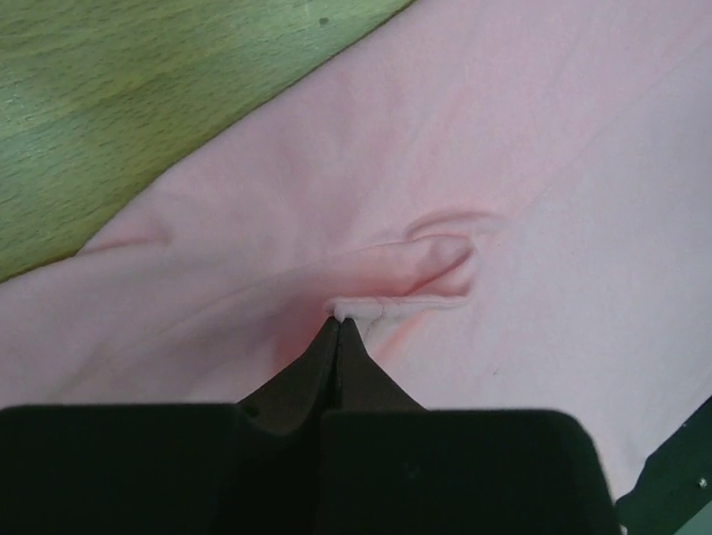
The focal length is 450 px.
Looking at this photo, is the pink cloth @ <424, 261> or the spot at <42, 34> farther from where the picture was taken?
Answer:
The pink cloth @ <424, 261>.
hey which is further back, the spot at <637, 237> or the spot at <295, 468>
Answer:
The spot at <637, 237>.
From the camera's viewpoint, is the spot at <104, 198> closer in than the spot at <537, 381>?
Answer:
Yes.
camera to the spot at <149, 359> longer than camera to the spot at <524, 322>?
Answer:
No.
